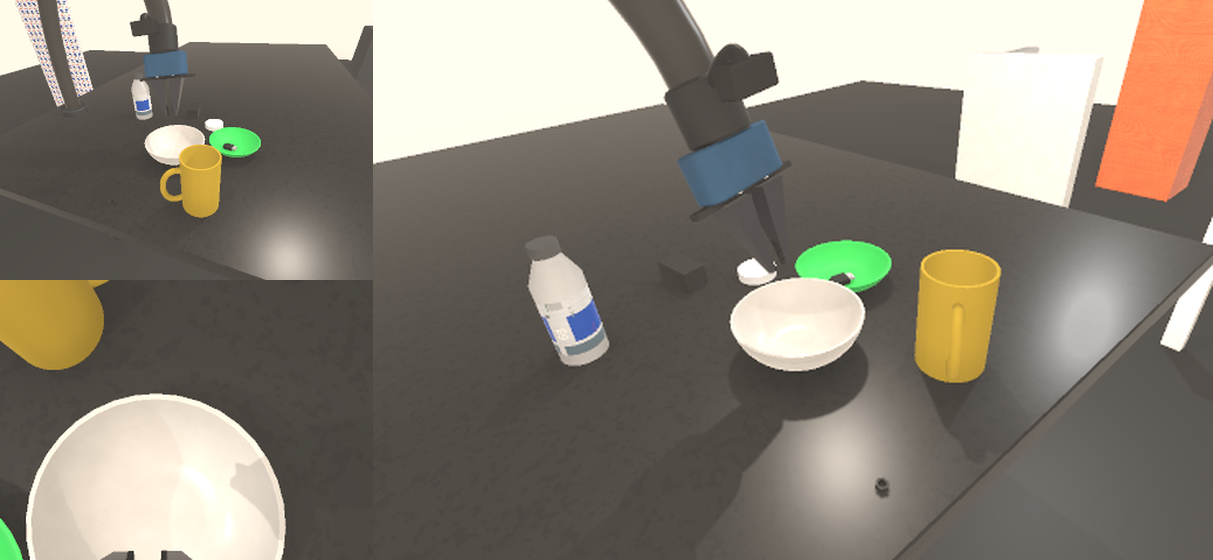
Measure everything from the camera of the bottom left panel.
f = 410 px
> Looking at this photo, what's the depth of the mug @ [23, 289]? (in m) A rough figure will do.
0.20
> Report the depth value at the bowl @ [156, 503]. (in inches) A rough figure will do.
10
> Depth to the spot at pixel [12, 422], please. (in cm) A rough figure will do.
28
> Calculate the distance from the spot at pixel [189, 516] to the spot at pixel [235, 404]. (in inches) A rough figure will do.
3
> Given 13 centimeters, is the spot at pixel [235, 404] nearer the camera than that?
No
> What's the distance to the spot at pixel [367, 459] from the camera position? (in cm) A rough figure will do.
26
